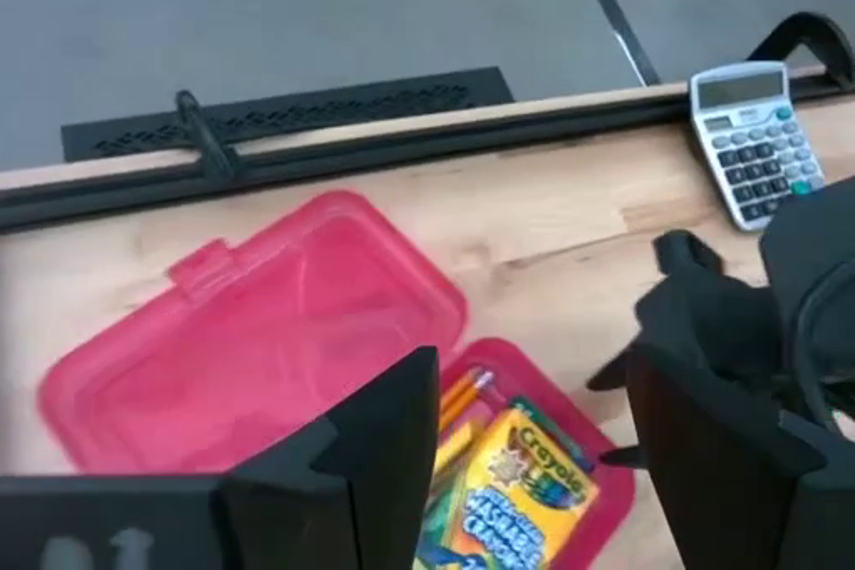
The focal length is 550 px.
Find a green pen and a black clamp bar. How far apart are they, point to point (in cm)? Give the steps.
Green pen: at (518, 403), depth: about 35.3 cm
Black clamp bar: at (220, 161), depth: about 36.4 cm
Difference in the image plane: about 25.6 cm
Depth difference = 36.4 - 35.3 = 1.1 cm
Distance = sqrt(difference in the image plane^2 + depth difference^2) = sqrt(25.6^2 + 1.1^2) = 25.6 cm
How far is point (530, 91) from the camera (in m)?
1.722
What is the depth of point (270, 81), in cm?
150.9
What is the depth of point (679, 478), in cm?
8.4
